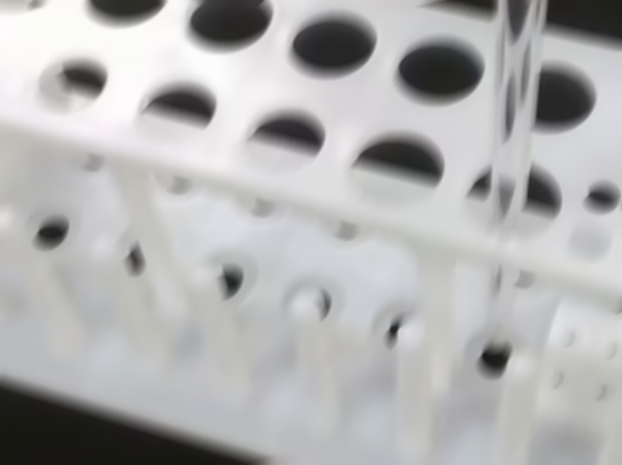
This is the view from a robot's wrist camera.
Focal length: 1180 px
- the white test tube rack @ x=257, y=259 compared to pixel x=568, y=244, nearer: Pixel x=568, y=244.
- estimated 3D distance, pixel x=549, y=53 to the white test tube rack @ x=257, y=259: 119 mm.
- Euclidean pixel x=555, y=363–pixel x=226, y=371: 91 mm.
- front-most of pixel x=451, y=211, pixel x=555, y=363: Pixel x=451, y=211.
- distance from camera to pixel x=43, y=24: 312 mm.
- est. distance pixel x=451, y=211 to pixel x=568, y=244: 28 mm.
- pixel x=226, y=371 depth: 326 mm.
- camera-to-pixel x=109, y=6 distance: 329 mm.
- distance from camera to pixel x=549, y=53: 295 mm.
